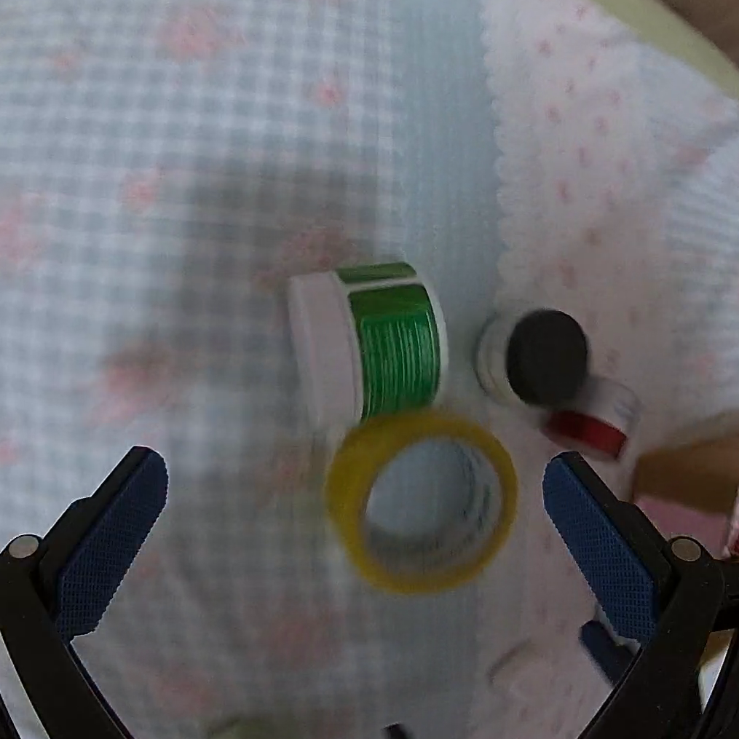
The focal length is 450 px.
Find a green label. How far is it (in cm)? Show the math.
Position in the image: (394, 322)
Opposite edges: (390, 287), (404, 410)
Apparent size = √((404 − 390)² + (410 − 287)²) = 124 px
Real size ≈ 4.9 cm
Distance from the camera = focal length × real size / apparent size = 450 × 4.9 / 124 = 17.8 cm
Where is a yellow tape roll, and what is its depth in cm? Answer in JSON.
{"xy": [435, 561], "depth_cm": 20.8}
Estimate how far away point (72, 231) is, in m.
0.178
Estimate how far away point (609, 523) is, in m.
0.071
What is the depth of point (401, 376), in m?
0.168
